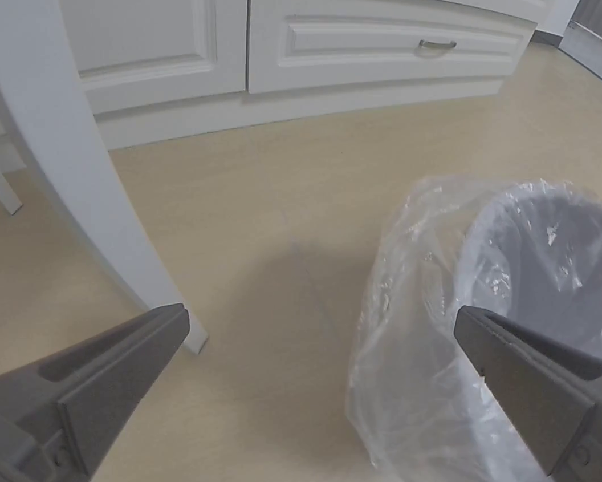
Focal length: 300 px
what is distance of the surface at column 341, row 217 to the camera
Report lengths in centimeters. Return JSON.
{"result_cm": 44.2}
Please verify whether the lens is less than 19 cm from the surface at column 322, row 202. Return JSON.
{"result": false}
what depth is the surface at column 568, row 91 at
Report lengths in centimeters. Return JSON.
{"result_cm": 91.3}
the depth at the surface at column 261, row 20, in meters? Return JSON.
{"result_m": 0.341}
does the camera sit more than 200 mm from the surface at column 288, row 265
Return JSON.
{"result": true}
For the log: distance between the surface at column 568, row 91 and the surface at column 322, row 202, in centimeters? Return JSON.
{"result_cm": 138.7}
